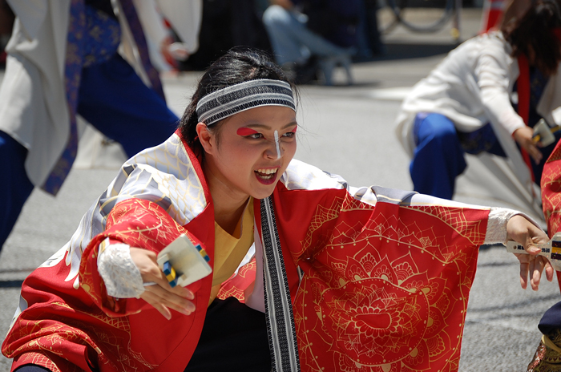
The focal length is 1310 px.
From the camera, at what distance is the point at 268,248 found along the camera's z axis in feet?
11.7

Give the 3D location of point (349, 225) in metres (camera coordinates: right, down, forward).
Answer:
(0.19, 0.11, 3.62)

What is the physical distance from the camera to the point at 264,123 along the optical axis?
3.25m

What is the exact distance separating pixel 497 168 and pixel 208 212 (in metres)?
4.28

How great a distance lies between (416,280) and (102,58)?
272 centimetres

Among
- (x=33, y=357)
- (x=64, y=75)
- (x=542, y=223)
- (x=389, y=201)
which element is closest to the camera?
(x=33, y=357)

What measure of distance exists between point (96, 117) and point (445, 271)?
9.21ft

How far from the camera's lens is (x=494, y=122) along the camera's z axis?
5898 mm

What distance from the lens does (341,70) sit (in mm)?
19781

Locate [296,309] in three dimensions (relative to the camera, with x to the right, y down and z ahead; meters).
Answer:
(0.05, 0.35, 3.78)

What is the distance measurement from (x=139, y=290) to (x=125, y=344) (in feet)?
2.19

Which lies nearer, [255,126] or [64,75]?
[255,126]

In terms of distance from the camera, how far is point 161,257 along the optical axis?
258 cm

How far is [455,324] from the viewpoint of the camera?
354 cm

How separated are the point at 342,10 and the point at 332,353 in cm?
1228

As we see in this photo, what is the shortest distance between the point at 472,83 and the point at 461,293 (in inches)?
113

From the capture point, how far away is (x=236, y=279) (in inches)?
159

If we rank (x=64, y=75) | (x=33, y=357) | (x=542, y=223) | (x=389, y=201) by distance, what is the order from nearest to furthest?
1. (x=33, y=357)
2. (x=389, y=201)
3. (x=64, y=75)
4. (x=542, y=223)

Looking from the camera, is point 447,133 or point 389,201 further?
point 447,133

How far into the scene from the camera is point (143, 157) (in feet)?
10.5

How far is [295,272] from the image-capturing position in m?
3.78

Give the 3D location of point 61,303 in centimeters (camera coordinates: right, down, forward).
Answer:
(-53, 28, 318)

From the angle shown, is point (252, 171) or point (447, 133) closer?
point (252, 171)
